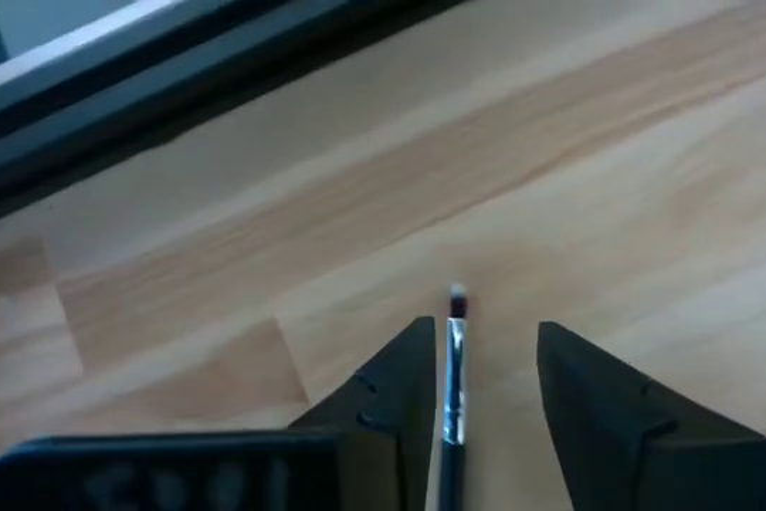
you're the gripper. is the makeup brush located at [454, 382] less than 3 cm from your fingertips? yes
